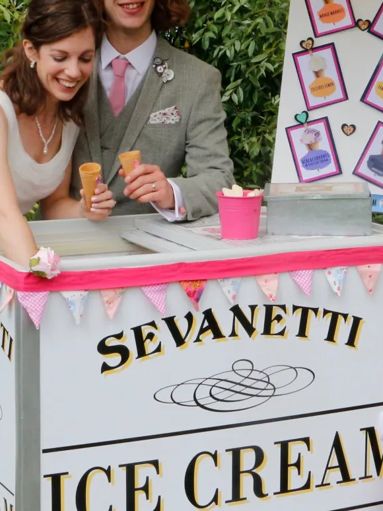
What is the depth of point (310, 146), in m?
3.574
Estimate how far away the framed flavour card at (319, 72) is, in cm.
356.2
